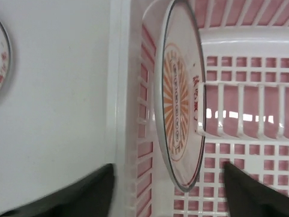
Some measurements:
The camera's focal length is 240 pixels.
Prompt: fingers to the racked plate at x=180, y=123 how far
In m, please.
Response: 0.099 meters from the fingertips.

